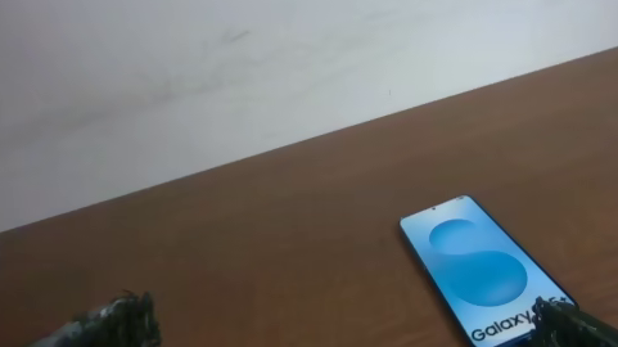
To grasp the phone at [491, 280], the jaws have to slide right.
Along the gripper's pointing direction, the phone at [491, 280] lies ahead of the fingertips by 6.6 in.
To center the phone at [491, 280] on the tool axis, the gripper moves 4.0 in right and 5.2 in down.
